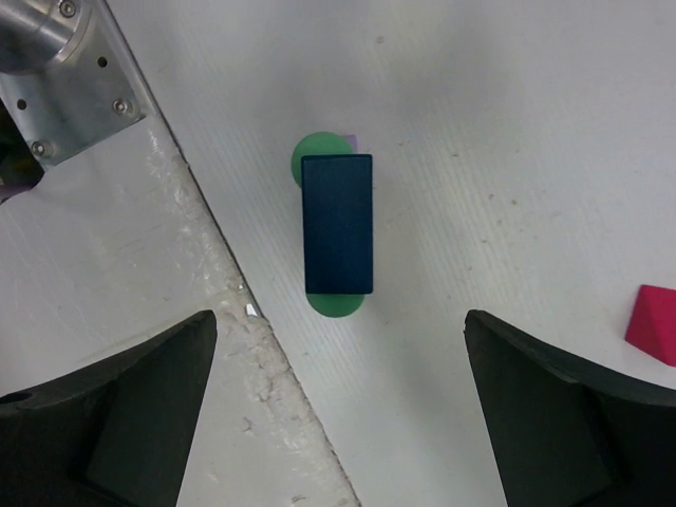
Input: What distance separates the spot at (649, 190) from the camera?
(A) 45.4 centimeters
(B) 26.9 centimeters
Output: (B)
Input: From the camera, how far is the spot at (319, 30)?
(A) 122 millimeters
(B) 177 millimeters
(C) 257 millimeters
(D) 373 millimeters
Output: (C)
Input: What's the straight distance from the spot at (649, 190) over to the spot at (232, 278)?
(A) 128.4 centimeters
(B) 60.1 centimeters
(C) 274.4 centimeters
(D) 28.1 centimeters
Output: (D)
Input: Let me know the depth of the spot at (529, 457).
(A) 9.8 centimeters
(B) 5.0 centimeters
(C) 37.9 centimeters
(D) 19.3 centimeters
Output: (A)
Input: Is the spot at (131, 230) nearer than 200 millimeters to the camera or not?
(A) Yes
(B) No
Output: (B)
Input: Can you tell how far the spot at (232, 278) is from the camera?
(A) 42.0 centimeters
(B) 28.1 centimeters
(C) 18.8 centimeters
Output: (B)
